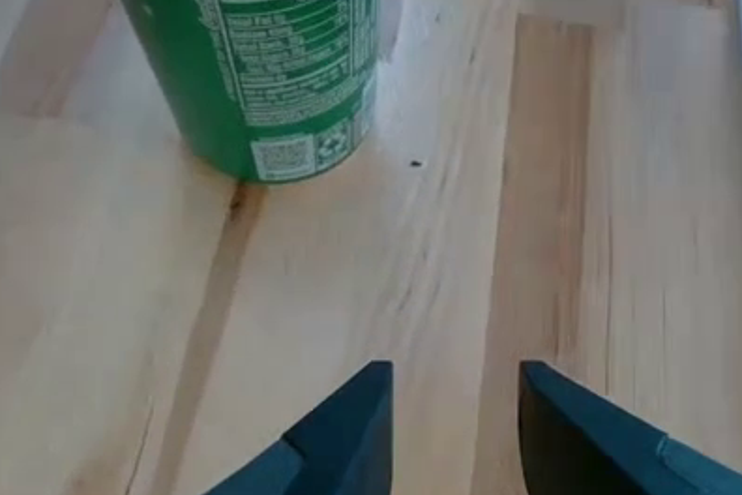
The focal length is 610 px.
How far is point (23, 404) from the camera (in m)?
0.168
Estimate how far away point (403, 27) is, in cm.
22.7
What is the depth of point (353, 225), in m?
0.196
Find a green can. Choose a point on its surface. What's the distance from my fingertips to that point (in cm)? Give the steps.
Where the fingertips would meet: at (462, 387), depth ≈ 10.9 cm
Green can: at (250, 14), depth ≈ 12.4 cm
Ahead = object depth − fingertip depth = 12.4 − 10.9 = 1.5 cm
Right of the fingertips ≈ -4.2 cm
Down from the fingertips ≈ -7.4 cm
Straight-line distance = √(ahead² + right² + down²) = √(1.5² + (-4.2)² + (-7.4)²) = 8.6 cm
